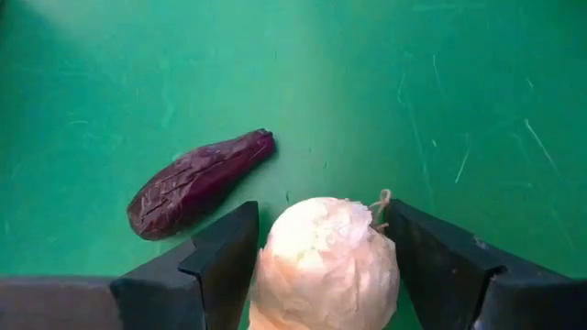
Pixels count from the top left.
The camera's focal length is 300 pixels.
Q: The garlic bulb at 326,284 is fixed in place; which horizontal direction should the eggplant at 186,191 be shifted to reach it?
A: right
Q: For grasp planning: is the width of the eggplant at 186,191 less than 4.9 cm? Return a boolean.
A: true
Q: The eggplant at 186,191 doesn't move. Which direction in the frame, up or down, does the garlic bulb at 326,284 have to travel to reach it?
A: up
